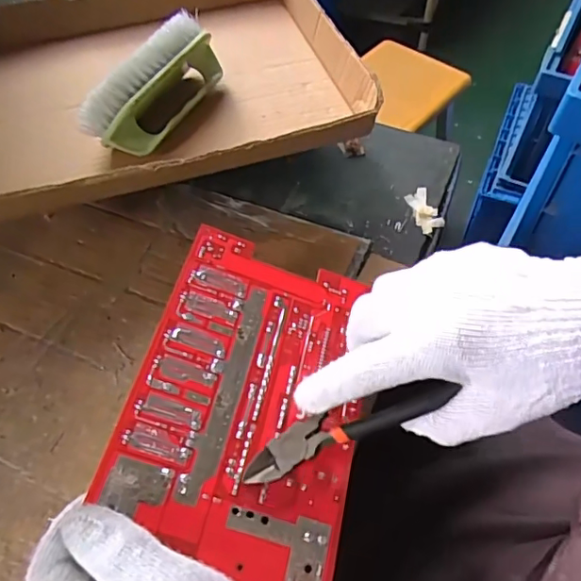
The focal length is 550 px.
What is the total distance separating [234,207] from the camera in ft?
1.532

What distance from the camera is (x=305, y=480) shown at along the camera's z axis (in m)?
0.294

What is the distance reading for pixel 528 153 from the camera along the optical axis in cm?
104.0

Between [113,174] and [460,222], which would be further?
[460,222]

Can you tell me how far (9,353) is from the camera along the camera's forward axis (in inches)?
15.24

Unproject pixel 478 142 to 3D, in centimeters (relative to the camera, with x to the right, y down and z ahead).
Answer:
(58.1, -45.4, 169.9)

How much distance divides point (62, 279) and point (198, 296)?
0.152 m

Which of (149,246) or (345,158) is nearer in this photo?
(149,246)

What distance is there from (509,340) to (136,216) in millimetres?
330

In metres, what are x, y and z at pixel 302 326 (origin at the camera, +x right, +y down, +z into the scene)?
(0.007, 0.023, 0.344)

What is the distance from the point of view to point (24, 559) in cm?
30.8

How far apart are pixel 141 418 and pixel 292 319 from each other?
0.364 feet

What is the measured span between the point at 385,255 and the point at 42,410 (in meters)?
0.275

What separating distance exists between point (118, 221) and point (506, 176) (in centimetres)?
90.4

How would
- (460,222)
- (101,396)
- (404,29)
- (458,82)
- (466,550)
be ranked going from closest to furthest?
(101,396) < (466,550) < (458,82) < (460,222) < (404,29)

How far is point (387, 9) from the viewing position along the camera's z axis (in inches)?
74.51

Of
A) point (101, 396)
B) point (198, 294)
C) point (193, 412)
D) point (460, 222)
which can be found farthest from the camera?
point (460, 222)

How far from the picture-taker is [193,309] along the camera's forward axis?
0.328 metres

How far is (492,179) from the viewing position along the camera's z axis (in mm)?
1160

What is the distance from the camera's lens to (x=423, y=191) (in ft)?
1.578

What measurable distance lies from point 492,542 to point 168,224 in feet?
1.206

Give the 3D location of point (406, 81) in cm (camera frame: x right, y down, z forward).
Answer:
(23.2, -41.9, 110.9)

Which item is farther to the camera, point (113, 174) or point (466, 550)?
point (466, 550)
